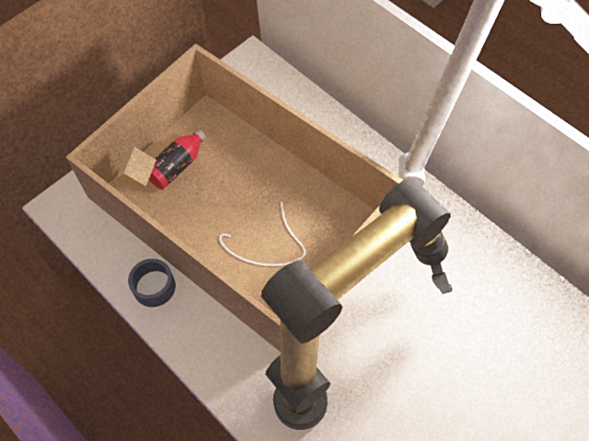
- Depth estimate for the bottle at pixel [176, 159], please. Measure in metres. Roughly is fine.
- ~1.7 m.
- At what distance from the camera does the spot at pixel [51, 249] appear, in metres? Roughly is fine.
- ~2.4 m.
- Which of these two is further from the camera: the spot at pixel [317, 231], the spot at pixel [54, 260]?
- The spot at pixel [54, 260].
